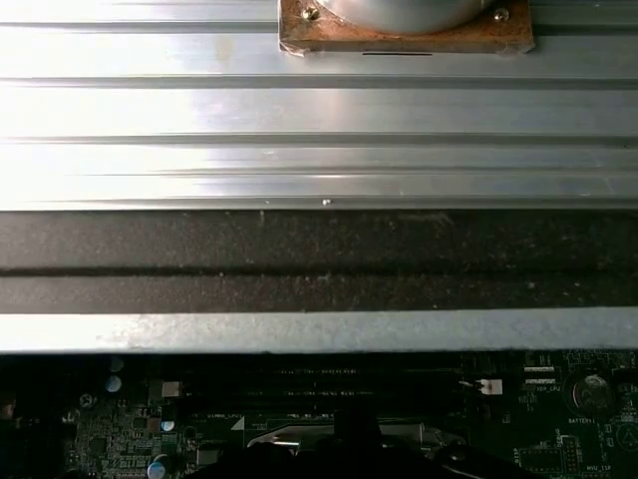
Tell me the distance from the viewpoint to pixel (595,383). Tell me briefly.
It's about 0.190 metres away.
How far are pixel (38,186) and pixel (429,163) from each other? Tell me briefly.
Looks like 0.232 metres.
How far from the camera would you say pixel (144,67) is? Tell me briefly.
0.246 metres.
